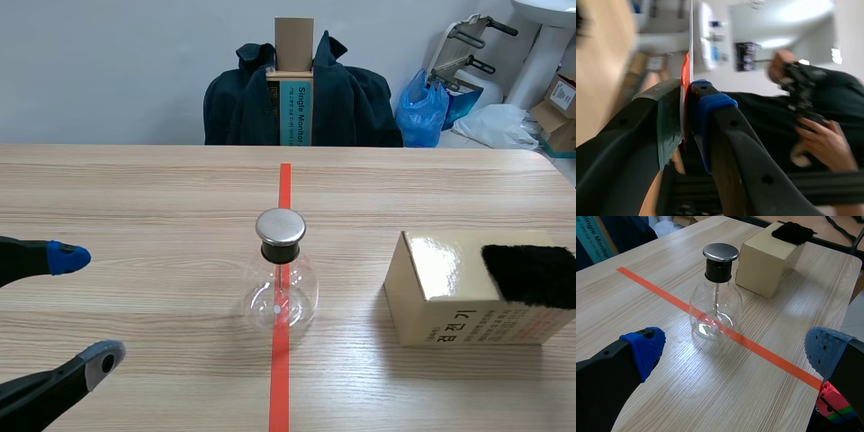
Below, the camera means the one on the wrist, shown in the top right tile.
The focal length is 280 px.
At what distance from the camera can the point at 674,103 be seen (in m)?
0.113

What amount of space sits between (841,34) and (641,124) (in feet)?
8.206

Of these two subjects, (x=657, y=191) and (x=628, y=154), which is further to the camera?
(x=657, y=191)

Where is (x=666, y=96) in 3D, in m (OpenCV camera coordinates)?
(-0.020, -0.004, 0.106)

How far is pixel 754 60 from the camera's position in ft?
8.640

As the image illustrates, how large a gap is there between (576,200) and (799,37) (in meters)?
2.749

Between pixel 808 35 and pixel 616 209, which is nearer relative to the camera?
pixel 616 209

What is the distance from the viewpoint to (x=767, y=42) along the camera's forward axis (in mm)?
2663

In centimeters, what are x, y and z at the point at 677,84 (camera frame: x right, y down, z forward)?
(-1.8, -1.0, 11.7)

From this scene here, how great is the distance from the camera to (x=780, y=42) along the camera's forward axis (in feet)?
8.739

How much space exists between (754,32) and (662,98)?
2618 mm

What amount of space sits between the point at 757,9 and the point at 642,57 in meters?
1.087

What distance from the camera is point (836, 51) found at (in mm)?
2329

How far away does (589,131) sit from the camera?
1.255 ft

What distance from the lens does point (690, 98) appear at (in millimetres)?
120

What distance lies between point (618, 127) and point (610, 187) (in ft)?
0.062

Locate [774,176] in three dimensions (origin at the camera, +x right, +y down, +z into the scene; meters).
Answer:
(0.013, 0.016, 0.069)

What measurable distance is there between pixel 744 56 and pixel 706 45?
52.4 centimetres

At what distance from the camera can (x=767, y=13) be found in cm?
247.2

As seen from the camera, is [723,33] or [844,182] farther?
[723,33]

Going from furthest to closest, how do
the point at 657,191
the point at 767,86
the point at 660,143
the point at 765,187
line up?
the point at 767,86 → the point at 657,191 → the point at 660,143 → the point at 765,187

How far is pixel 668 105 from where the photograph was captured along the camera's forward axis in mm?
108

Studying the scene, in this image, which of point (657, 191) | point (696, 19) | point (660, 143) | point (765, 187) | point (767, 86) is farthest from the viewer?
point (767, 86)
